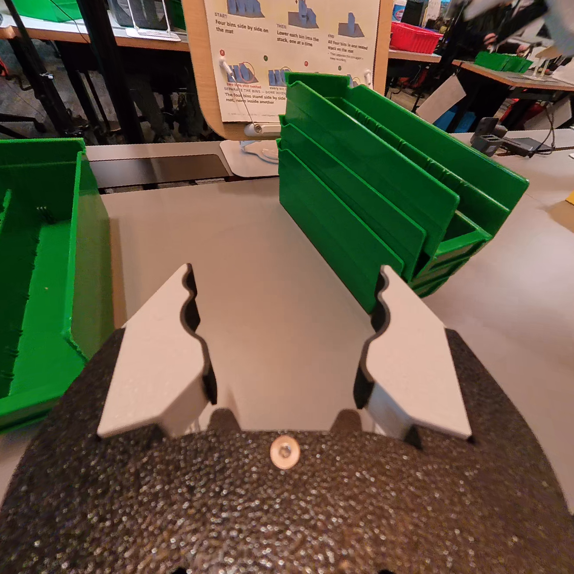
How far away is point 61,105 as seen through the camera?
3.866 feet

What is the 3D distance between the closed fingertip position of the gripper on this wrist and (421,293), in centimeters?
22.2

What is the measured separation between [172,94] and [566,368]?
7.947 feet

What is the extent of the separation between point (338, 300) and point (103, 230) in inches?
12.39

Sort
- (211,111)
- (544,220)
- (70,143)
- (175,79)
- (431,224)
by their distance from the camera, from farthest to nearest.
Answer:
1. (175,79)
2. (544,220)
3. (211,111)
4. (70,143)
5. (431,224)

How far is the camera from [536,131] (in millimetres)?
1032

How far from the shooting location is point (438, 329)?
0.086 metres

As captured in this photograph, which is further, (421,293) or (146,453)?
(421,293)

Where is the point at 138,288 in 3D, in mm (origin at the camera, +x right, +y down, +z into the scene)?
(-180, 2, 292)

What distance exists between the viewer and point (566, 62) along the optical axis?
283.9 centimetres

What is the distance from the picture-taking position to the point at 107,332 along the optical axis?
22.7 centimetres

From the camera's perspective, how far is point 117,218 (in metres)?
0.361

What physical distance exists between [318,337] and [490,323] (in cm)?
24.7

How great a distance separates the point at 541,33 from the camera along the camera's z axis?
290.1 cm

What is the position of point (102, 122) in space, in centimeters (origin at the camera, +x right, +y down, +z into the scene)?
(-149.6, -133.5, 195.7)

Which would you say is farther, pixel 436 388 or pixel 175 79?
pixel 175 79

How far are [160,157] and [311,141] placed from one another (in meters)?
0.352

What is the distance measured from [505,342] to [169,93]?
7.673 ft

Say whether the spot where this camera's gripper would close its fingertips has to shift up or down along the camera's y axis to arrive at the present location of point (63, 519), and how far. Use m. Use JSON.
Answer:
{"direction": "down", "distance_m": 0.057}

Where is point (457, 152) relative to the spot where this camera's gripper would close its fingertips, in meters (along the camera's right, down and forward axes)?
(0.175, -0.124, 0.095)

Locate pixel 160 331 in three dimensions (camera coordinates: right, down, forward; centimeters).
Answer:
(-4.4, 1.6, 8.4)

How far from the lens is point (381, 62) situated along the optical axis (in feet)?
1.412

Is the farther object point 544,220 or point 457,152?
point 544,220

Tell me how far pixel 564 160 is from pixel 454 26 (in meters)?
3.277

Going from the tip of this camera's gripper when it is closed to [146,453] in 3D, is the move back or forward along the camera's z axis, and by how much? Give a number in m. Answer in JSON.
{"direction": "back", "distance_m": 0.100}

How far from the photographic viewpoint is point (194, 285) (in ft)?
0.415

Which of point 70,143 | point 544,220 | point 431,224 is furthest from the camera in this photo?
point 544,220
